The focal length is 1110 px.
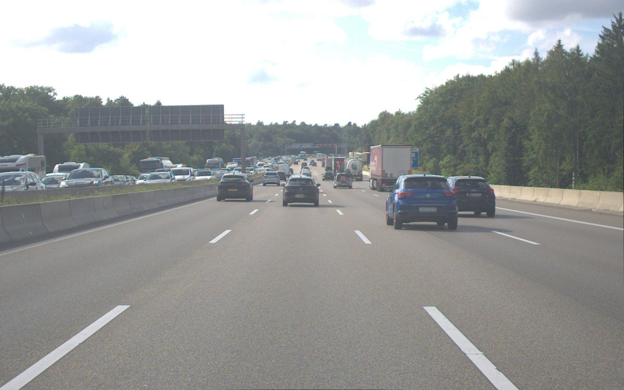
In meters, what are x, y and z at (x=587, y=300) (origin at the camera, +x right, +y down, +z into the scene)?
(3.39, 1.33, 13.63)

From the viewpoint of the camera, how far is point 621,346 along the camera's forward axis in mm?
10013

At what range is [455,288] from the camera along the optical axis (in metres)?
15.0

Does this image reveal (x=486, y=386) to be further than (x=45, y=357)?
No

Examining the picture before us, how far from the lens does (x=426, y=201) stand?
29534 millimetres

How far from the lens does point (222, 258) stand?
20.3 meters

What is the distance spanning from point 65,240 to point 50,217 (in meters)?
2.55

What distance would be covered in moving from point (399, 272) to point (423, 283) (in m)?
1.63

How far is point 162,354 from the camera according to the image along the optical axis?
9548 mm

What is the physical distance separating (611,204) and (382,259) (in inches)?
1181

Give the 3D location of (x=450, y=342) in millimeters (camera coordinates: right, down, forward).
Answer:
(1300, 1386, 10276)

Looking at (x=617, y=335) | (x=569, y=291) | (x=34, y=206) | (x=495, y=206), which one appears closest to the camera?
(x=617, y=335)

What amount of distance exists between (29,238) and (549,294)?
45.6ft

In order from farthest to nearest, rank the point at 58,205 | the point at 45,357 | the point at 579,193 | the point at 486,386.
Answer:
the point at 579,193
the point at 58,205
the point at 45,357
the point at 486,386

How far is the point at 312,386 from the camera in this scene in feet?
26.6

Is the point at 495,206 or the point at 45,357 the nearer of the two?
the point at 45,357

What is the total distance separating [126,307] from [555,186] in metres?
49.2

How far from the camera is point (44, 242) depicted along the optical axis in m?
24.1

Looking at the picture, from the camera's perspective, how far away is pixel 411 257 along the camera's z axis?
2060 centimetres

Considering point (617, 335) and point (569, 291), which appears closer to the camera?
point (617, 335)

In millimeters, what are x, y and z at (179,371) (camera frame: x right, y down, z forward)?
(-1005, 1389, 8611)

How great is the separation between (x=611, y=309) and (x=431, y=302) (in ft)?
6.89

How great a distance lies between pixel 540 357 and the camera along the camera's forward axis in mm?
9447
